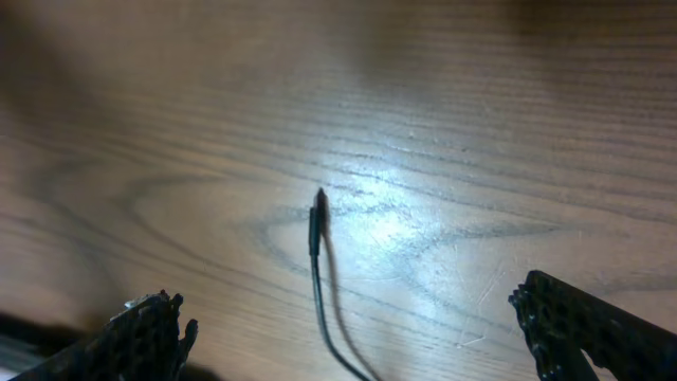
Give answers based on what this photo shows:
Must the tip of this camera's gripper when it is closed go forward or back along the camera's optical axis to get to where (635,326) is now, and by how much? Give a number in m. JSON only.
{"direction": "back", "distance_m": 0.033}

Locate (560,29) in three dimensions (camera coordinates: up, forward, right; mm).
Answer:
(68, 144, 95)

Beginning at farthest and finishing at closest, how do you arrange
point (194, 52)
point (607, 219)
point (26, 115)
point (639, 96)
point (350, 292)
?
point (26, 115) > point (350, 292) > point (194, 52) > point (607, 219) > point (639, 96)

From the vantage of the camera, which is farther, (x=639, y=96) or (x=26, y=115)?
(x=26, y=115)

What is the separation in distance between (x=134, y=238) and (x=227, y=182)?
0.354ft

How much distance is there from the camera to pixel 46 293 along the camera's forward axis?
33.4 centimetres

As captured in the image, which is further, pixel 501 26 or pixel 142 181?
pixel 142 181

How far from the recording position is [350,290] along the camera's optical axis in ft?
0.735

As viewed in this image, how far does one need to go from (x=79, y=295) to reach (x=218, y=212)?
0.654 ft

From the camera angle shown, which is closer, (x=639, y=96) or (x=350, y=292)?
(x=639, y=96)

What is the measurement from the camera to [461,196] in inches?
7.14

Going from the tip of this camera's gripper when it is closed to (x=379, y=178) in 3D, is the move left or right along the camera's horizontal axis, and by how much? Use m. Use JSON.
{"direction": "right", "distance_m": 0.025}

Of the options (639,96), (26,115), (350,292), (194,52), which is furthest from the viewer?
(26,115)

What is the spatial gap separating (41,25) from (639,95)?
33.5 centimetres

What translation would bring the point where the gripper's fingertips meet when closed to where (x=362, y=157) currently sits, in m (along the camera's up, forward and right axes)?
(0.052, 0.095, 0.015)

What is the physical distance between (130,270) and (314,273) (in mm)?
166

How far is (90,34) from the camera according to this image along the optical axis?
21.2cm

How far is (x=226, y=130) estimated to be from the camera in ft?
0.684

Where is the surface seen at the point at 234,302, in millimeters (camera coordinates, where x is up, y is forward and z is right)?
(-86, 260, -77)

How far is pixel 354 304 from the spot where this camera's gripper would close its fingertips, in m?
0.139

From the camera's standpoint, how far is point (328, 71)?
0.178m

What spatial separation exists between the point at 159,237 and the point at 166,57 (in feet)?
0.434

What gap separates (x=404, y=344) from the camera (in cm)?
22.7

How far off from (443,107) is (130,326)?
0.500ft

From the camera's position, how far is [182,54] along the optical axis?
0.652ft

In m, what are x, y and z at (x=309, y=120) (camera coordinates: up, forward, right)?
(0.038, 0.191, -0.014)

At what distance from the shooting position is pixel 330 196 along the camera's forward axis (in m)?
0.204
